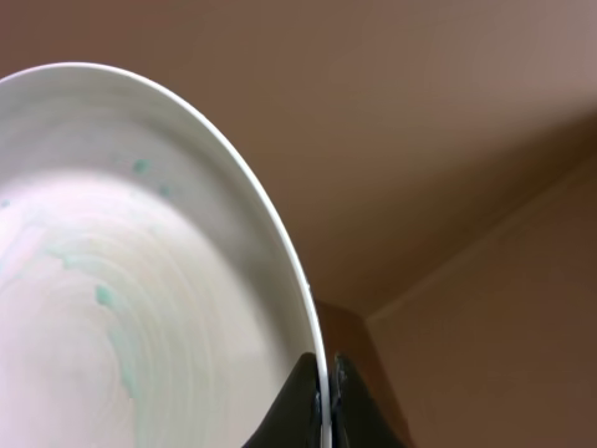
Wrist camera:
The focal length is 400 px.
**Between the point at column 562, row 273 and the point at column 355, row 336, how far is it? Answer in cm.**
41.7 centimeters

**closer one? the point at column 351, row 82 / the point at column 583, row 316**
the point at column 351, row 82

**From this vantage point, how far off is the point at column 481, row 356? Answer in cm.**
70.0 centimeters

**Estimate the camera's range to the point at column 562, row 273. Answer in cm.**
66.7 centimeters

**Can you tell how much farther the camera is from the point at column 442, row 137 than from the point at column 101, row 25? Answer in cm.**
23.4 centimeters

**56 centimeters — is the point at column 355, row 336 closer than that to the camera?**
no

